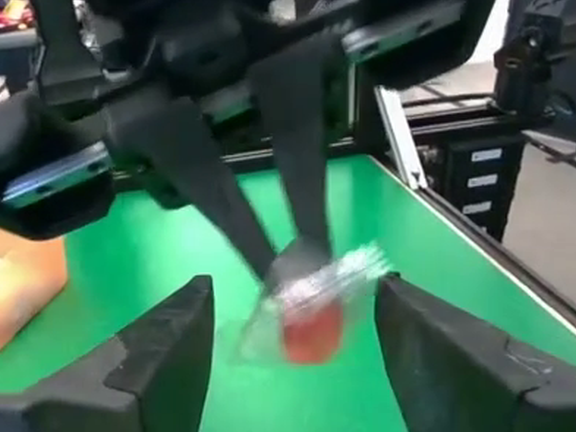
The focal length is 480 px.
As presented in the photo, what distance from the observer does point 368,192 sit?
1.755ft

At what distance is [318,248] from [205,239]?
33.7 cm

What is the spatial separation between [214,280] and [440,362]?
337 millimetres

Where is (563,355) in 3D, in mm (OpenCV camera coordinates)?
(182, 93, 328)

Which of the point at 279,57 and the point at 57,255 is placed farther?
the point at 57,255

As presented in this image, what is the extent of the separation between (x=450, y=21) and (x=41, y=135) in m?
0.139

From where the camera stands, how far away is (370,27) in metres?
0.157

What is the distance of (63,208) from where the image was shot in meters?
0.176

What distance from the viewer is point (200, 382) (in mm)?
88

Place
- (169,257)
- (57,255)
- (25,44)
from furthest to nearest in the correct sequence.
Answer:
(25,44) > (169,257) > (57,255)

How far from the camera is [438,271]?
0.409 meters

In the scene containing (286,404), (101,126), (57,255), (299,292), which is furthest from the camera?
(57,255)

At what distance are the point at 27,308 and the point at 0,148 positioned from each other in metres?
0.262

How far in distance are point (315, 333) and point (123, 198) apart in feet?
1.497

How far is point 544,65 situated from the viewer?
636mm

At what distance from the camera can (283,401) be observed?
0.294 metres

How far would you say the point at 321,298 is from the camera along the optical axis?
0.411 feet

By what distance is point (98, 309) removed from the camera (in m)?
0.370

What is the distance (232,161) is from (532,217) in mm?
1799

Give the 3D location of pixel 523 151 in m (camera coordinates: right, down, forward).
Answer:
(0.325, -0.090, 0.680)

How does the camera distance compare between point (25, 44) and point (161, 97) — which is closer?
point (161, 97)

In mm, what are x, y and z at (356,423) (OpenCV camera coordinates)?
(40, 122, 281)

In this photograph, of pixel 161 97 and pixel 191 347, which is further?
pixel 161 97
